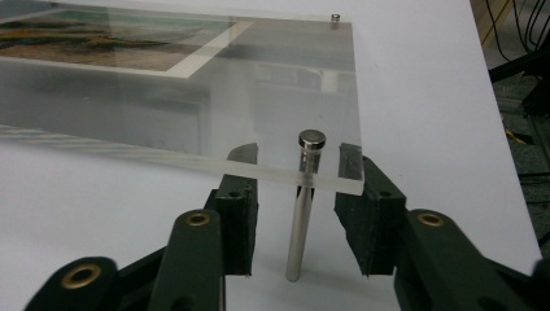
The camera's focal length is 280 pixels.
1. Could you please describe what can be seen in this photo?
Two dark gripper fingers reach in from the bottom of the view, on either side of a shiny metal post at the corner of a clear sheet. The sheet sits above a white surface, and a picture with a pale border is visible at the upper left. Some dark cables and equipment can be seen off the right edge of the white surface.
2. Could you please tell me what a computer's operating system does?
It manages the computer's hardware and lets other programs run on it.
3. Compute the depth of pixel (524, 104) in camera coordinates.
118.8 cm
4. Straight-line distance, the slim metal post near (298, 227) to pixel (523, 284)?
5.4 cm
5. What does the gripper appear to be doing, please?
Lining up to grasp a metal pin
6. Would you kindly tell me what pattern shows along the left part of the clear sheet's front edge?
Faint diagonal stripes
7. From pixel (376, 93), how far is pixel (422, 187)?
8.0 cm
